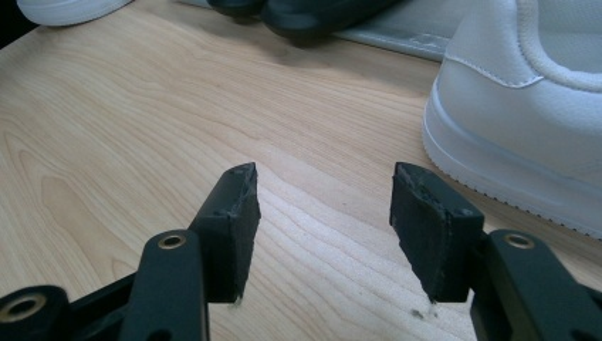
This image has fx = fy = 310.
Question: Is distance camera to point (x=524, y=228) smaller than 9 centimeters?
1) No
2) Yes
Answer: 1

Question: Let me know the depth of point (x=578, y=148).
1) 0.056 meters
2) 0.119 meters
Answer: 2

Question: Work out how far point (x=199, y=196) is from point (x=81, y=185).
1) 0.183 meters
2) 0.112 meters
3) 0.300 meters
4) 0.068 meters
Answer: 2

